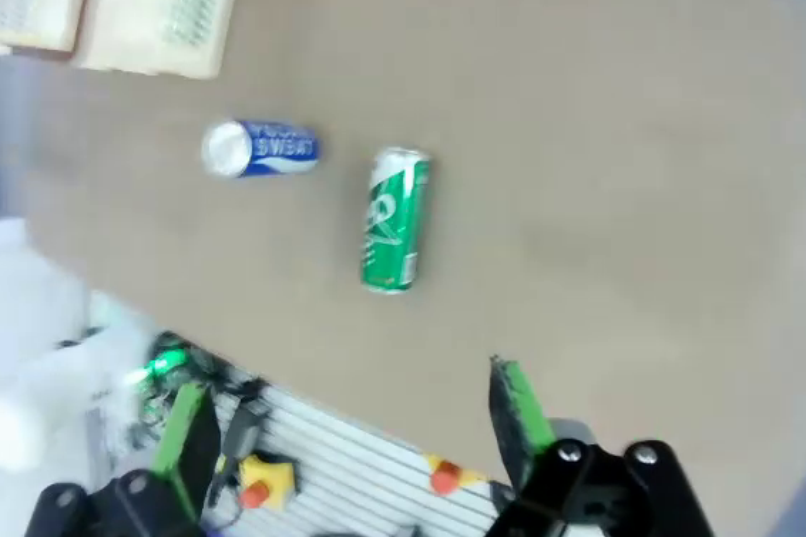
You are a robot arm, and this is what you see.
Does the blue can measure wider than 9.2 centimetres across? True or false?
false
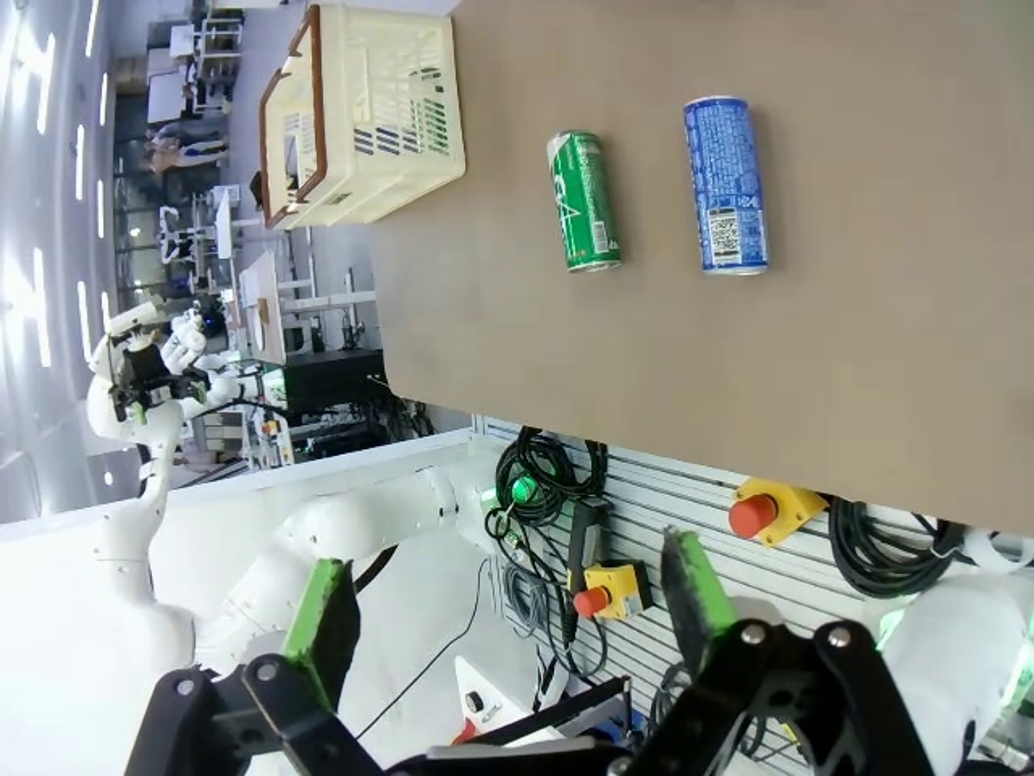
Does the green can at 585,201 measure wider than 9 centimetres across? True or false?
false
